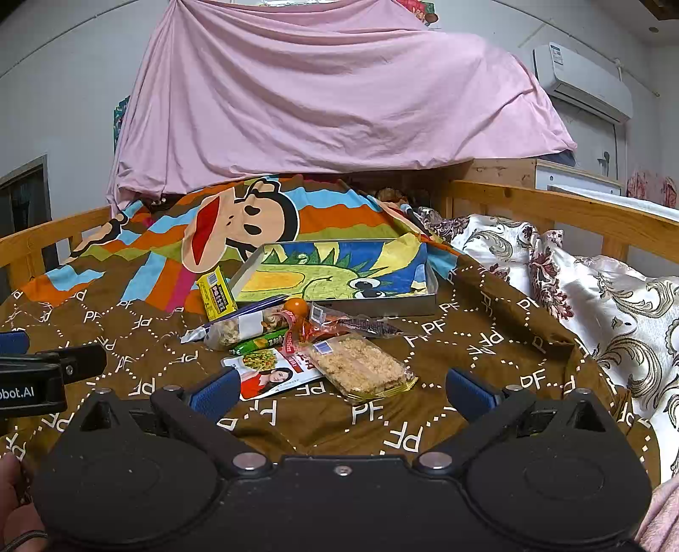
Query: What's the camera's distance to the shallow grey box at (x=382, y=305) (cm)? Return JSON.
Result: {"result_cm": 45.8}
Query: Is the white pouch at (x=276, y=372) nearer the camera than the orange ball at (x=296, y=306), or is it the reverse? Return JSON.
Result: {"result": "white pouch"}
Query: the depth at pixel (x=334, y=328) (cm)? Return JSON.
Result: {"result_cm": 38.2}
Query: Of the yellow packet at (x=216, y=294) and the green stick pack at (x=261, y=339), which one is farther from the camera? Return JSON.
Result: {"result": "yellow packet"}
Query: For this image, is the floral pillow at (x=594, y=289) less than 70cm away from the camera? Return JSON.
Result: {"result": true}
